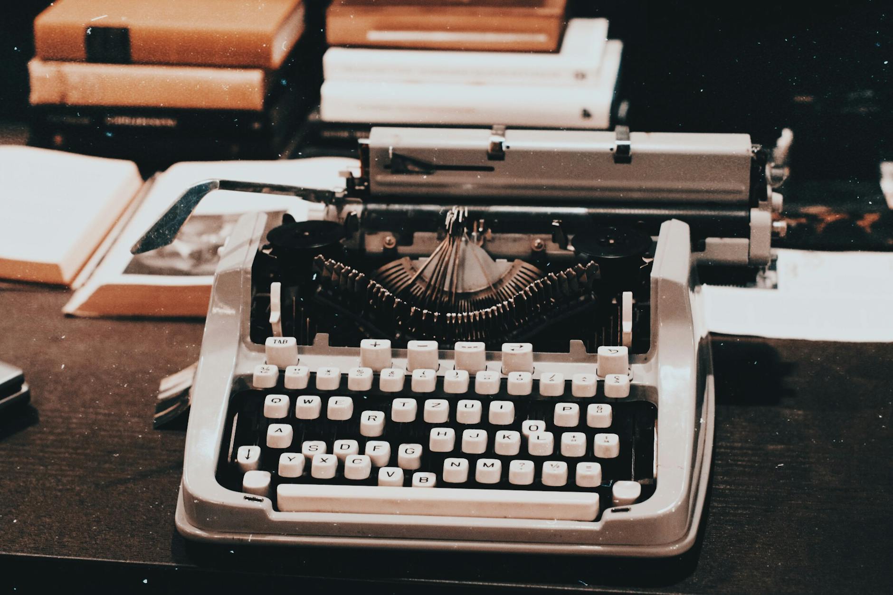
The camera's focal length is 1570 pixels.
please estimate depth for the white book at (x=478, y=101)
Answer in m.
approx. 1.136 m
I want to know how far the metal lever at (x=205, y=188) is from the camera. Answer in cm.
approx. 101.0 cm
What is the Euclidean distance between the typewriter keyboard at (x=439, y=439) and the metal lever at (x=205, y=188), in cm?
approx. 23.6 cm
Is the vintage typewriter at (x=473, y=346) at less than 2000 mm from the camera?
yes
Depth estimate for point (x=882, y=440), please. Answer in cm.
approx. 99.7 cm
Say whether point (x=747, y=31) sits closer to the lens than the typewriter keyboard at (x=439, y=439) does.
no
